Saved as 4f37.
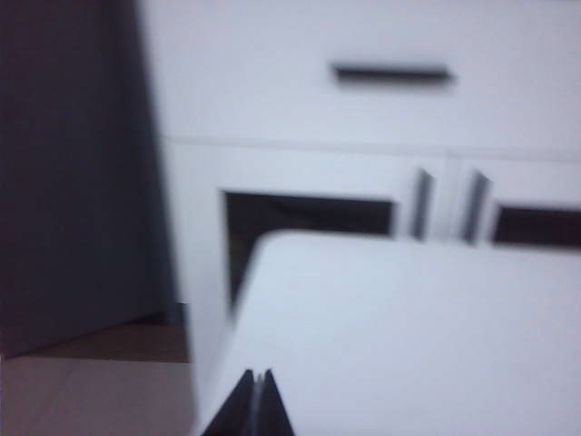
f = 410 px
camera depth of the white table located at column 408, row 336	39.7 cm
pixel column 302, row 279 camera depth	47.8 cm
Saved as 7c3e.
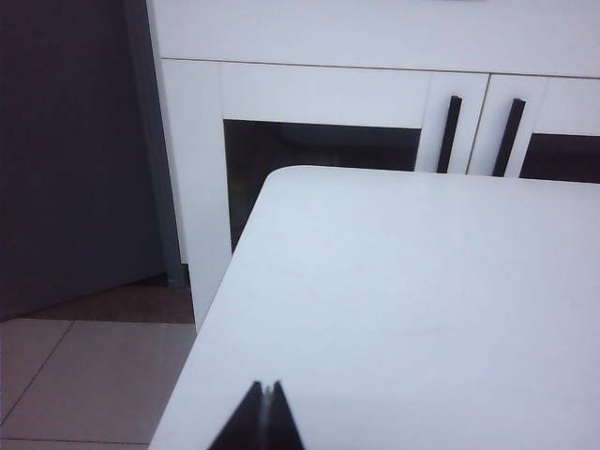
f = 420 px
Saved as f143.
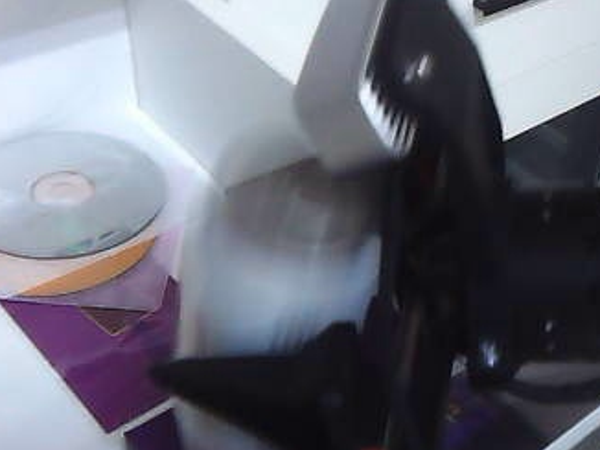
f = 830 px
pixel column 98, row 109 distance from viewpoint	58.4 cm
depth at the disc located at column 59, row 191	52.6 cm
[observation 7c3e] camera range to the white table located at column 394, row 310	30.5 cm
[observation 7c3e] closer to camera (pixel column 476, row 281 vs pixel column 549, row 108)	Pixel column 476, row 281
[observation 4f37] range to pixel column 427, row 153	56.6 cm
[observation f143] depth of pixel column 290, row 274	23.3 cm
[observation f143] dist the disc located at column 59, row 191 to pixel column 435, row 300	34.4 cm
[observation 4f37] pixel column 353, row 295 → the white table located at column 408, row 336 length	7.7 cm
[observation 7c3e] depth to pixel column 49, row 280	137.5 cm
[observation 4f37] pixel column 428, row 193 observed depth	58.8 cm
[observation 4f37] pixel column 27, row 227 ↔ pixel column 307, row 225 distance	101.7 cm
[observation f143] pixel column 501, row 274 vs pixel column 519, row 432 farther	Pixel column 519, row 432
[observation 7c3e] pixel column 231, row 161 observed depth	58.4 cm
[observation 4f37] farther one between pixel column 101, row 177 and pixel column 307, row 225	Pixel column 101, row 177
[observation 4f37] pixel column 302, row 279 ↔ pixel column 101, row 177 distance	102.4 cm
